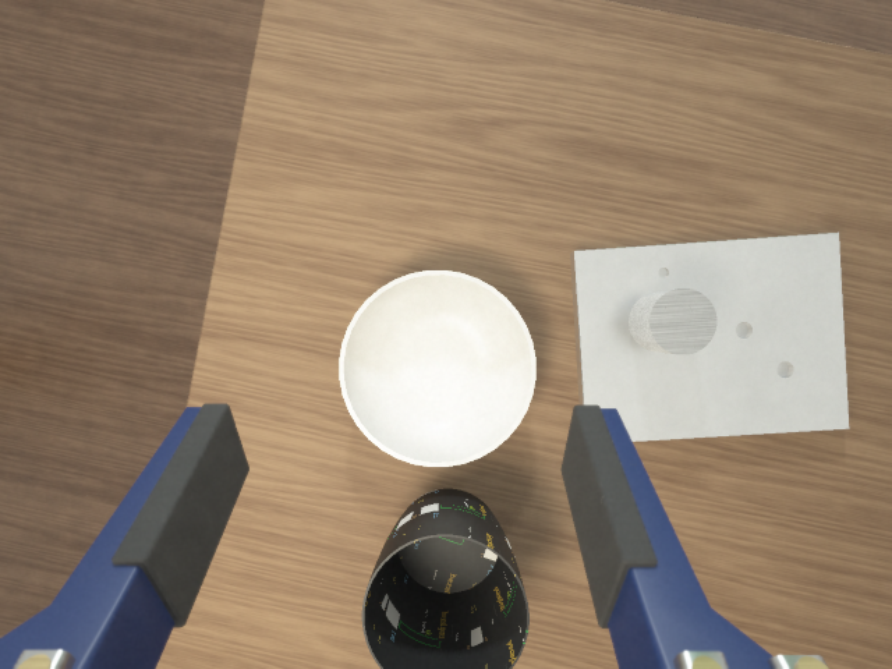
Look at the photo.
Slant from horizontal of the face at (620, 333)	0°
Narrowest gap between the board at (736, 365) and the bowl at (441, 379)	4.0 cm
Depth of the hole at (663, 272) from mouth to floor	0.3 cm
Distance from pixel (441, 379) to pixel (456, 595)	15.4 cm
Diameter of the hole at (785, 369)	1.1 cm
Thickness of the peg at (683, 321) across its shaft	4.1 cm
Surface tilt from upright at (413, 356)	90°
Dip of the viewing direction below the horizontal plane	88°
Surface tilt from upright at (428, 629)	5°
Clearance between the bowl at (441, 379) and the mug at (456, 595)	2.1 cm
